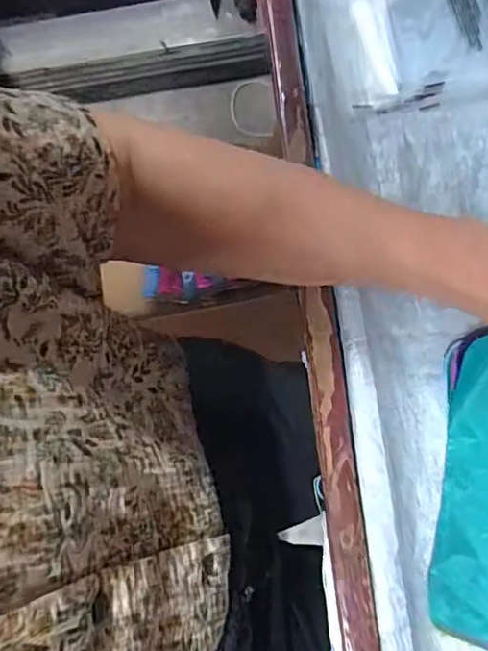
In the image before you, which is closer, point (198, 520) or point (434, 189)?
point (198, 520)

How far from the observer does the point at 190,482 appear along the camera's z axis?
0.35m

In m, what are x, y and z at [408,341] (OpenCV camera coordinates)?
(0.108, 0.010, 0.353)

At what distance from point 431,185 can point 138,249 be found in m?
0.21

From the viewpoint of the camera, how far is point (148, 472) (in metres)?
0.30

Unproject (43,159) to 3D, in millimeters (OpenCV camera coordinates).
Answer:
(-91, -77, 261)

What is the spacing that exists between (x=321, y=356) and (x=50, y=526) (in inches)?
7.10

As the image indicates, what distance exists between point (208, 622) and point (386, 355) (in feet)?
0.63

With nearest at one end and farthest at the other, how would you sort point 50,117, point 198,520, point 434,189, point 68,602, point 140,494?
1. point 68,602
2. point 50,117
3. point 140,494
4. point 198,520
5. point 434,189

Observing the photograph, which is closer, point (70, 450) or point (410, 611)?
point (70, 450)

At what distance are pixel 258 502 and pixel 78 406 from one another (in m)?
0.34

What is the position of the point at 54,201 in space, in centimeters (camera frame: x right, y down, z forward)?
(-8.7, -5.8, 26.4)

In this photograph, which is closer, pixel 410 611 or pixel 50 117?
pixel 50 117

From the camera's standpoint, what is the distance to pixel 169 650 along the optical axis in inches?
11.82

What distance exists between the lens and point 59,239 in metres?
0.28

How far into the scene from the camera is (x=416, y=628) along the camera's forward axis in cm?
31.1

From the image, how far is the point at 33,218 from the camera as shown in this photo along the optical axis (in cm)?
26.1

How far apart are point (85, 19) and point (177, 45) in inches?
7.27

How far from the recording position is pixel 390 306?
0.36 m

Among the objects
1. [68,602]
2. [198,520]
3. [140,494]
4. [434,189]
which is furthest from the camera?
[434,189]

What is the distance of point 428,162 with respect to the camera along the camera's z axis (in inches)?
14.98

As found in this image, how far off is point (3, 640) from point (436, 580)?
23.0 centimetres

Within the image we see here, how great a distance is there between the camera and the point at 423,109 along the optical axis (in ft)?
1.28
